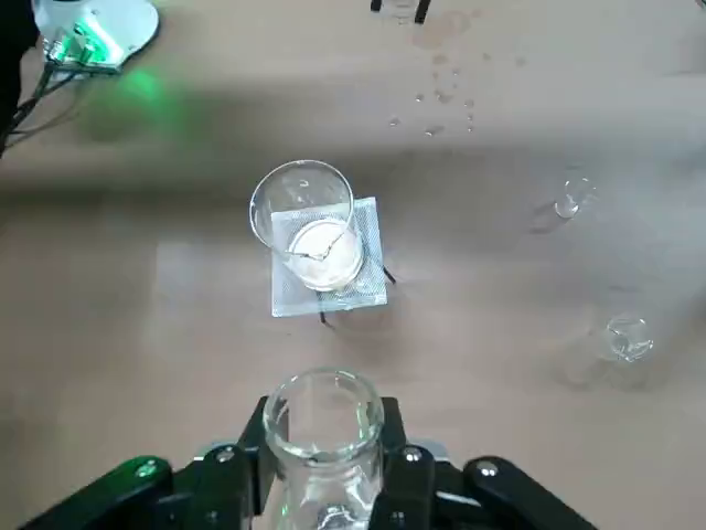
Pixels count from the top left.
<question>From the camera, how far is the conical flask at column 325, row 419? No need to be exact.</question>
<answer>15 cm</answer>
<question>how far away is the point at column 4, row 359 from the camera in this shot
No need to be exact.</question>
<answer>64 cm</answer>
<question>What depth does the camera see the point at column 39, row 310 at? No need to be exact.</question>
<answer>65 cm</answer>
